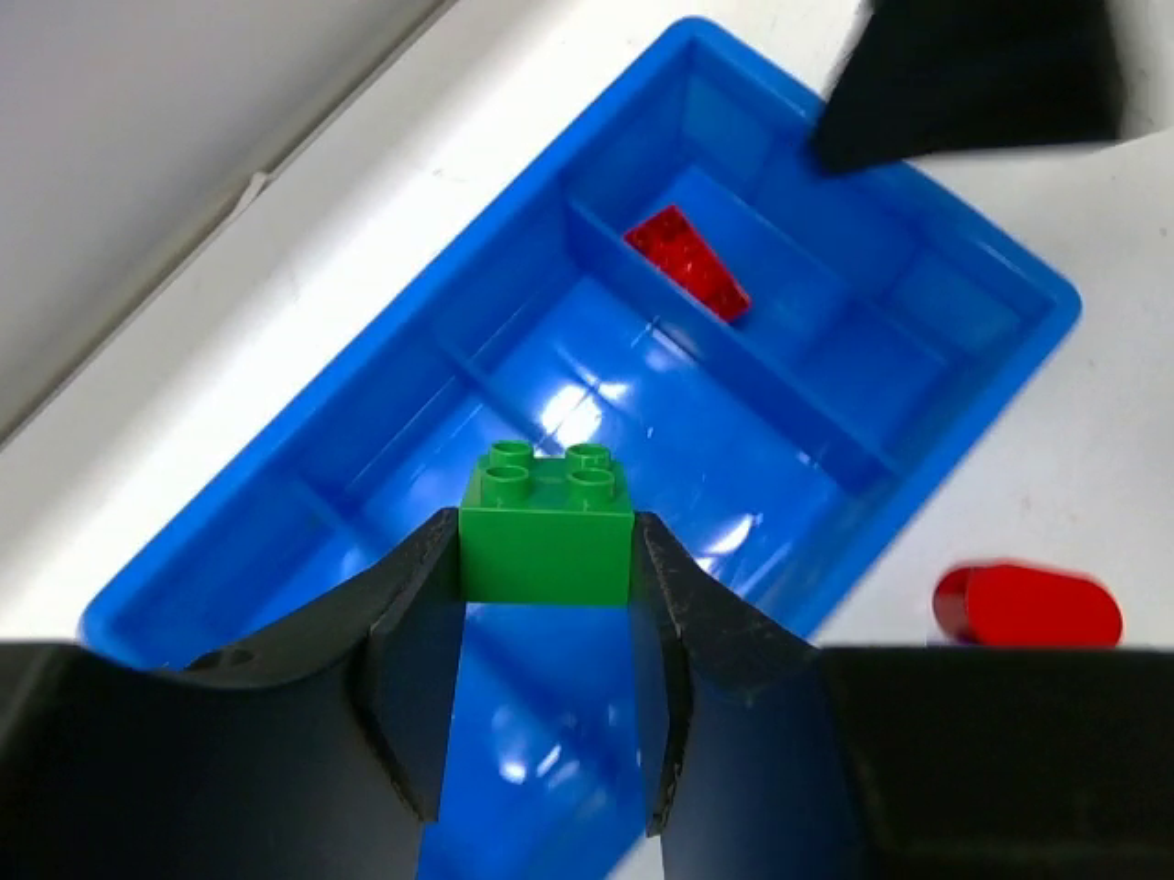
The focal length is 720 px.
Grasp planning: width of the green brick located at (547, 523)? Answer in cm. 3.1 cm.
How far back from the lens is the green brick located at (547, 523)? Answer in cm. 13.1 cm.
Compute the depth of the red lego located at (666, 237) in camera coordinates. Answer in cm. 34.6 cm.
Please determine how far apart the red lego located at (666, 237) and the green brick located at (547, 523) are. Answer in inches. 9.8 in.
